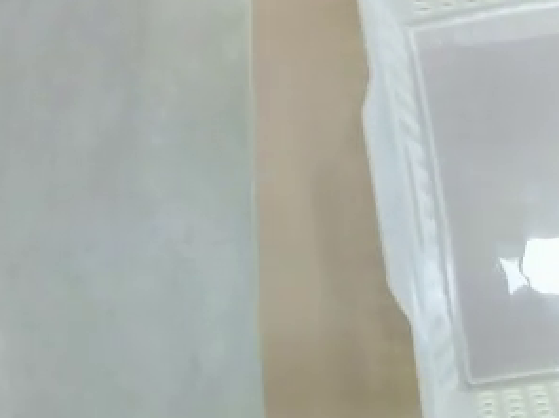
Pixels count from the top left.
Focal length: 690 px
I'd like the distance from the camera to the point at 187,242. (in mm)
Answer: 1304 mm
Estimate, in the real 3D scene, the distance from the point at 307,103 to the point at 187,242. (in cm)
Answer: 97.7 cm
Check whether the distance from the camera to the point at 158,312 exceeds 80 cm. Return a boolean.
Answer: true
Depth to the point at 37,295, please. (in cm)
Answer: 139.4 cm
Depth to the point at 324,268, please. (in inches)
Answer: 13.7 in
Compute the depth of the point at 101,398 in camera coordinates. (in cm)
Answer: 134.2 cm
